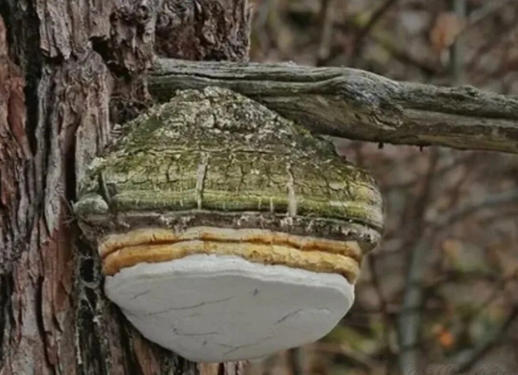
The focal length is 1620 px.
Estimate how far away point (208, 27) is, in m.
1.010
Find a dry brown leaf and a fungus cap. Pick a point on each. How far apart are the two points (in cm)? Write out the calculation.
Dry brown leaf: pixel (446, 30), depth ≈ 191.7 cm
Fungus cap: pixel (228, 228), depth ≈ 85.6 cm
Difference in the image plane ≈ 31.6 cm
Depth difference = 191.7 - 85.6 = 106.1 cm
Straight-line distance = √(difference in the image plane² + depth difference²) = √(31.6² + 106.1²) = 110.7 cm
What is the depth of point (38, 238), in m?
0.919
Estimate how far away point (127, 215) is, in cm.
86.6
